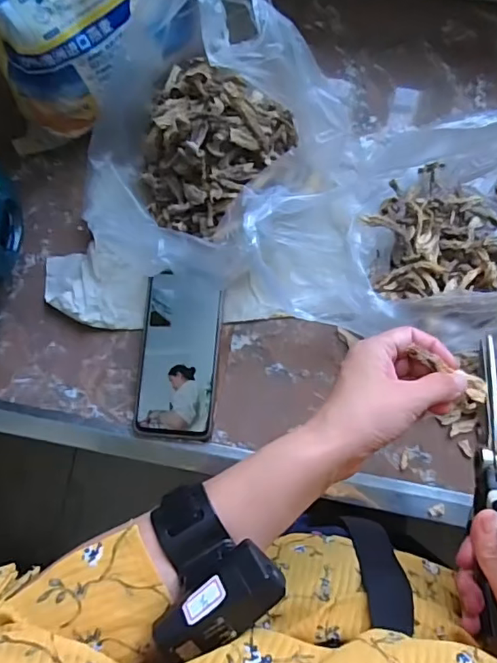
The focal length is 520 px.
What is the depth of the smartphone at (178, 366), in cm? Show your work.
Edges: (187, 281), (171, 437)
Actual size parallel to the image plane: about 15.7 cm
Apparent size = sqrt((187 - 171)^2 + (437 - 281)^2) = 157 px
Depth = focal length * actual size / apparent size = 520 * 15.7 / 157 = 52.0 cm
